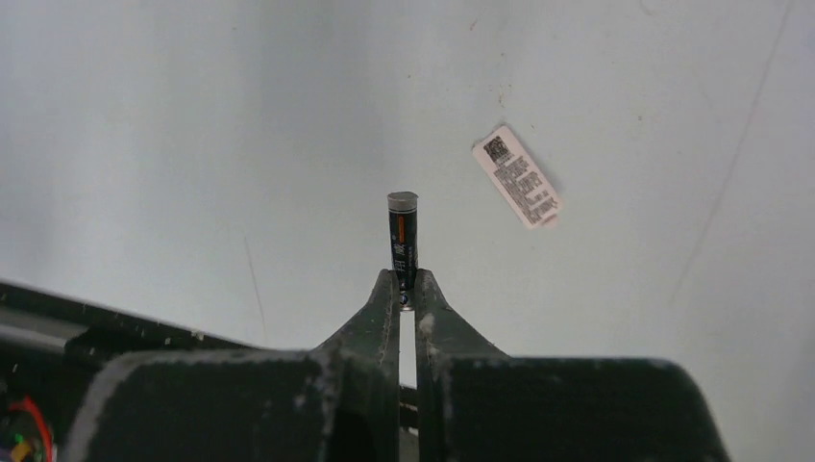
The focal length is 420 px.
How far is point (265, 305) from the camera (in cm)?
26.7
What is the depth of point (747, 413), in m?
0.251
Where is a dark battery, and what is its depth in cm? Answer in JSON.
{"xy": [403, 236], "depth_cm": 13.4}
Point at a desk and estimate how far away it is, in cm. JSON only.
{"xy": [191, 115], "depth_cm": 24.2}
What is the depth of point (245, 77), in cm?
23.4
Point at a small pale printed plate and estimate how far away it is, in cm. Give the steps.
Position in the image: (517, 178)
Opposite edges: (487, 135), (551, 222)
Size in pixels = √((551 - 487)² + (222 - 135)²) = 108 px
Physical size ≈ 6.0 cm
Distance = focal length × physical size / size in pixels = 420 × 6.0 / 108 = 23.3 cm
